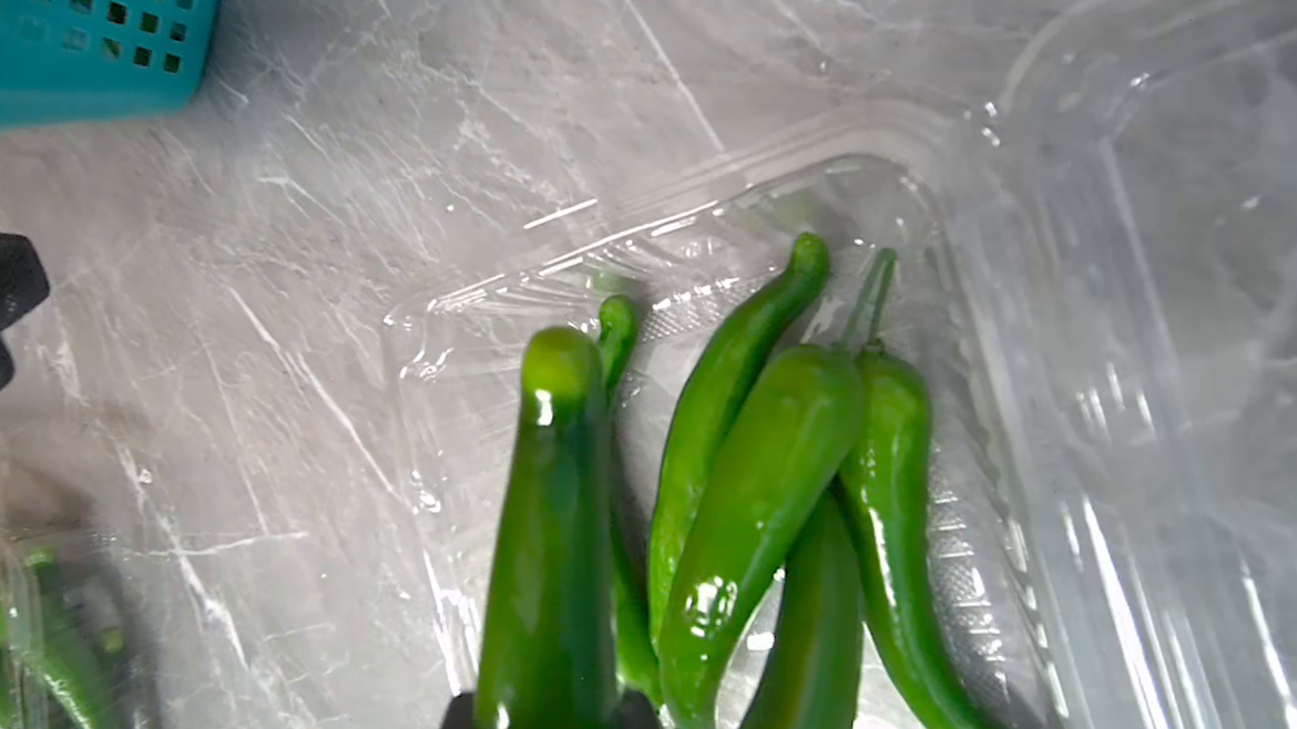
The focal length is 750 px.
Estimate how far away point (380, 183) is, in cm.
25.1
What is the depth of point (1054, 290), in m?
0.17
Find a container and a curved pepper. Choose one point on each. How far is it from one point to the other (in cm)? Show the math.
Container: pixel (1264, 305), depth ≈ 15.1 cm
Curved pepper: pixel (798, 424), depth ≈ 16.0 cm
Difference in the image plane ≈ 9.5 cm
Depth difference = 16.0 − 15.1 = 0.9 cm
Total distance = √(difference in the image plane² + depth difference²) = √(9.5² + 0.9²) = 9.5 cm
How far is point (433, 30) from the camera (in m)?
0.24
